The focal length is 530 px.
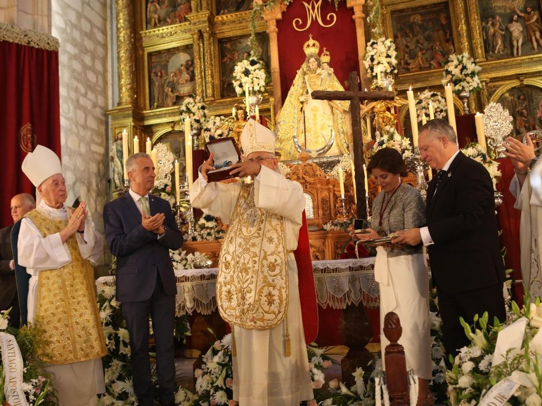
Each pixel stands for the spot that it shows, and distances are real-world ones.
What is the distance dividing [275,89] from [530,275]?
220 inches

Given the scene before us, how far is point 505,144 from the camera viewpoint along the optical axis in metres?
2.94

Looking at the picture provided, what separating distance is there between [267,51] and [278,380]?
761 centimetres

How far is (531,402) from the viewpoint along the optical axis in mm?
1767

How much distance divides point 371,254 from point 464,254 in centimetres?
152

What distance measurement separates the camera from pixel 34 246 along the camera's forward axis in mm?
3261

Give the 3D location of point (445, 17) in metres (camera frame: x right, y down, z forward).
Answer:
(3.07, -3.28, 9.34)

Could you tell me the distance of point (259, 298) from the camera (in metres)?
3.14

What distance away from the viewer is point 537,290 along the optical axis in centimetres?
284

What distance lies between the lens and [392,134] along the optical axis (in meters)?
5.56

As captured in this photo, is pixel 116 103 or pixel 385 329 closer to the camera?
pixel 385 329

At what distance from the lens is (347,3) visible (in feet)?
25.6

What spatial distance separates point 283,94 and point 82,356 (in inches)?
222

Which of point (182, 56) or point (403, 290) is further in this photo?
point (182, 56)

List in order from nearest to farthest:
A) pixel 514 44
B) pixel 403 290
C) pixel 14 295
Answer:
pixel 403 290, pixel 14 295, pixel 514 44

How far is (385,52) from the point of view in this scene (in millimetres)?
6690

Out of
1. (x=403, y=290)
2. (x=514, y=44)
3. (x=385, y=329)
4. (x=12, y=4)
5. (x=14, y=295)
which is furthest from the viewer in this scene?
(x=514, y=44)

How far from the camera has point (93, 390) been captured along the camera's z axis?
3427 millimetres

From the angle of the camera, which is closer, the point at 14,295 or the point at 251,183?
the point at 251,183

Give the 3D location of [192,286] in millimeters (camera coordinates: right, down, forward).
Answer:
(-635, 678, 4281)

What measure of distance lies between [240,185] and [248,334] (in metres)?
1.01

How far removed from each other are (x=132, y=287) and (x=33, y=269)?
0.63 metres

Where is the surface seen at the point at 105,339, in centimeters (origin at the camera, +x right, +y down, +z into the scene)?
(-127, 105, 405)
